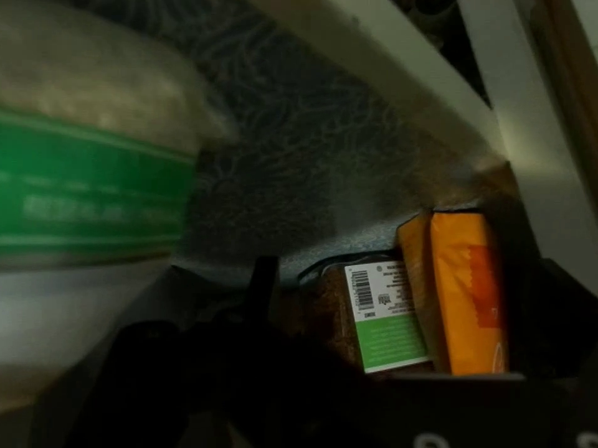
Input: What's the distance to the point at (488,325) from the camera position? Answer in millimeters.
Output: The camera is 233 mm from the point at (488,325).
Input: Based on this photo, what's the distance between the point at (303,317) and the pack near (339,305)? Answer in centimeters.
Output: Just about 5.1 cm.
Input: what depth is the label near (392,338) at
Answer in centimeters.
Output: Its depth is about 29.4 cm.
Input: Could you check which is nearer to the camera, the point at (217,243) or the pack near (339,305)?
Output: Pretty sure it's the point at (217,243).
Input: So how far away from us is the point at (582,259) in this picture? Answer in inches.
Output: About 6.5 in from the camera.
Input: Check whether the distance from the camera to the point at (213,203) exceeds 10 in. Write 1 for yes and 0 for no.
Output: 0
